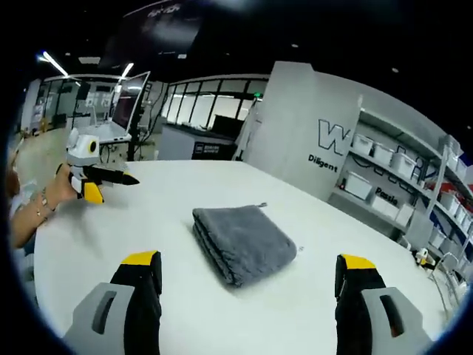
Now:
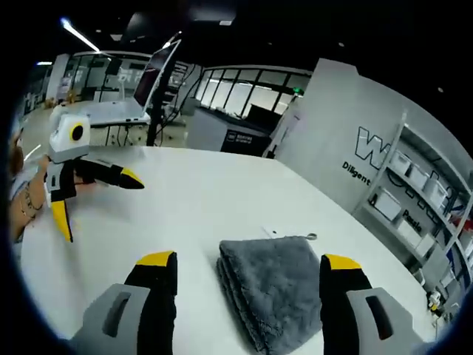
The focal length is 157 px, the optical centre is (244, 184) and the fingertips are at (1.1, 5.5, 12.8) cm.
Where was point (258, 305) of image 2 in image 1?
[220, 241]
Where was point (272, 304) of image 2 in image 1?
[230, 241]
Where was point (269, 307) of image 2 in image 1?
[229, 243]
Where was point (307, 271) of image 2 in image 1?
[259, 225]
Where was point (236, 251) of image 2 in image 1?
[203, 212]
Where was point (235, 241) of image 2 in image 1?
[204, 208]
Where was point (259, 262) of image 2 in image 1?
[220, 218]
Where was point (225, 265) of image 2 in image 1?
[197, 223]
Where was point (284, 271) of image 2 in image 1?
[240, 223]
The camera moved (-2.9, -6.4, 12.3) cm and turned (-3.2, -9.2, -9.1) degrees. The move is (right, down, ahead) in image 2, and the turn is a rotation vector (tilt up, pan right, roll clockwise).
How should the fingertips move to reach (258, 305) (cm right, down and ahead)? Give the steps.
Match in image 1: (220, 241)
Lens distortion: too large to triangulate
Depth by eye ≈ 14.4 cm
Right of the camera ≈ 1.6 cm
Down from the camera ≈ 14.4 cm
From the fingertips = (right, down, depth) - fingertips = (1.6, 14.4, 14.4) - (1.1, 5.5, 12.8) = (0.5, 8.9, 1.6) cm
Between the fingers? no
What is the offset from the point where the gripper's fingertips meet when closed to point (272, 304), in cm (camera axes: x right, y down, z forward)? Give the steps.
Match in image 1: (230, 241)
Lens distortion: too large to triangulate
Depth by eye ≈ 15.1 cm
Right of the camera ≈ 3.4 cm
Down from the camera ≈ 15.0 cm
From the fingertips = (right, down, depth) - fingertips = (3.4, 15.0, 15.1) - (1.1, 5.5, 12.8) = (2.3, 9.5, 2.3) cm
Between the fingers? no
